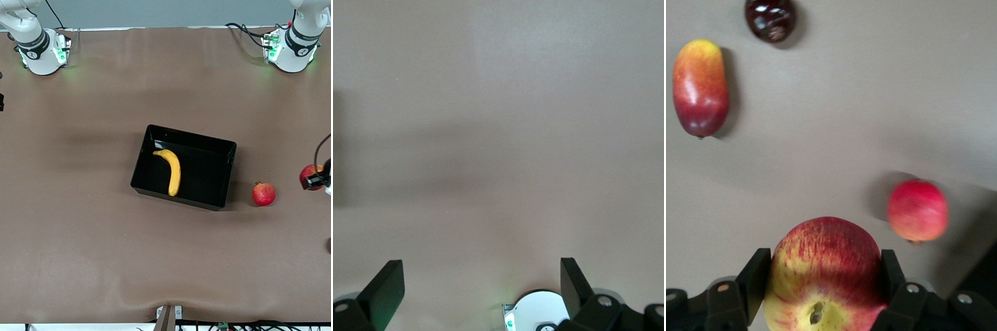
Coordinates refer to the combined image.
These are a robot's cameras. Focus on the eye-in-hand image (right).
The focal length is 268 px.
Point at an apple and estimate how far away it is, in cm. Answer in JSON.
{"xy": [822, 275], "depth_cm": 13.0}
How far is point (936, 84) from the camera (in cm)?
34.5
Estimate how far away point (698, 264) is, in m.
0.444
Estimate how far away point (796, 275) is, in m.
0.131
